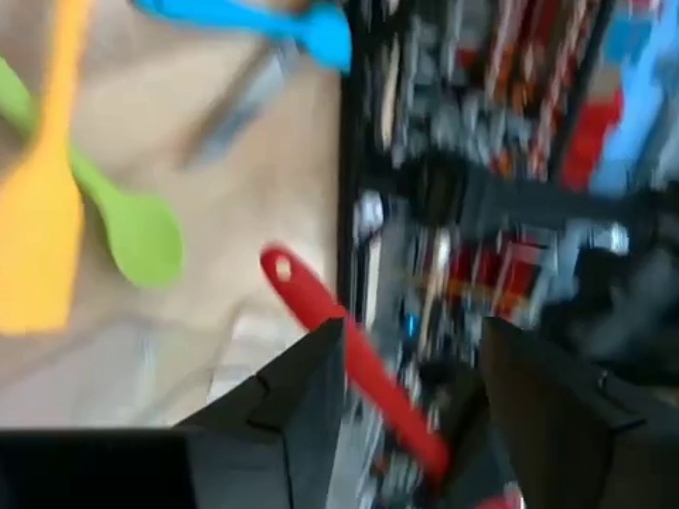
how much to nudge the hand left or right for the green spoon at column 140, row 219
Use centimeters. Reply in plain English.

12.3cm left, more or less.

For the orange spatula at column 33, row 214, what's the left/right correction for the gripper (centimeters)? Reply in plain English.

Something like 12.9cm left.

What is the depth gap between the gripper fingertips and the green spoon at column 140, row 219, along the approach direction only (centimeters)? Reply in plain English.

12.1cm.

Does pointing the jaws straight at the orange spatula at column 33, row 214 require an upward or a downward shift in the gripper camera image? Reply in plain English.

Go up.

